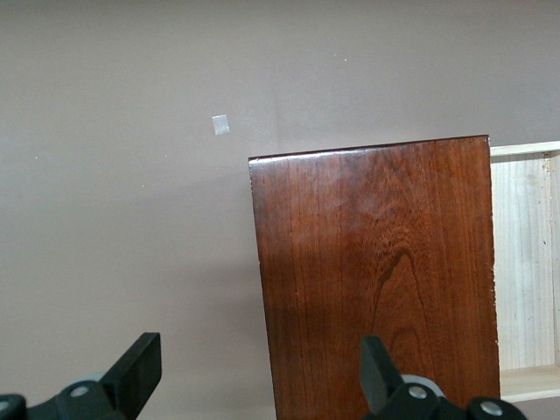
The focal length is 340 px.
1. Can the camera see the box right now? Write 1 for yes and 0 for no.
1
